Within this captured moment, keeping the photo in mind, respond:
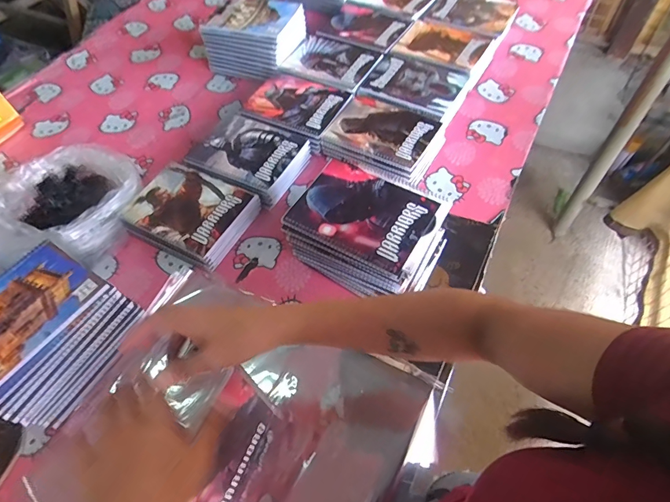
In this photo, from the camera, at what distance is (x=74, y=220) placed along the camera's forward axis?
0.715m

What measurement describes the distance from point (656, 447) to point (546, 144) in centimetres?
234.7

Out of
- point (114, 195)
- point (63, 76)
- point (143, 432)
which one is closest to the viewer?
point (143, 432)

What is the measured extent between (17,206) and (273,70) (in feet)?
1.997

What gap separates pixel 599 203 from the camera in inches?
68.39

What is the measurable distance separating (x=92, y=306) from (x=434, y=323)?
0.474m

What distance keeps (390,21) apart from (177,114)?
59.6 centimetres

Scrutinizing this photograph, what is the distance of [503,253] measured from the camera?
187.0 cm

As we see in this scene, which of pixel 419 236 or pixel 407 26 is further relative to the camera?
pixel 407 26

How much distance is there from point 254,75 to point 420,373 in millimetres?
816

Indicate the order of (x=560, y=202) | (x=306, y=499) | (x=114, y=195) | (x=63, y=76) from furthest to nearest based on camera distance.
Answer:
(x=560, y=202) → (x=63, y=76) → (x=114, y=195) → (x=306, y=499)

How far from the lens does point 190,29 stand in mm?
1222

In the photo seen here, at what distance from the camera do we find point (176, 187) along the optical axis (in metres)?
0.776

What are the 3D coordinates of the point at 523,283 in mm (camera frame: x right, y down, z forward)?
(841, 146, 1817)

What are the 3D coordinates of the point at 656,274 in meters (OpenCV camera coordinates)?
(1.208, 0.088, 1.519)

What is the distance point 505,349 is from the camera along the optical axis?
36.9 cm

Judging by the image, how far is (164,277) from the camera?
2.392 feet

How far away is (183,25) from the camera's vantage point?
1228 millimetres

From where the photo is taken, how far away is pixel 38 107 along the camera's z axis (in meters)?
1.048

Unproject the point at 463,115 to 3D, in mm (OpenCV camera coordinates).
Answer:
(297, -311, 939)

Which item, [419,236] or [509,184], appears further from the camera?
[509,184]

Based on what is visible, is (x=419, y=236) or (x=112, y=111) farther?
(x=112, y=111)

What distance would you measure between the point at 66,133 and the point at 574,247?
2.031 meters
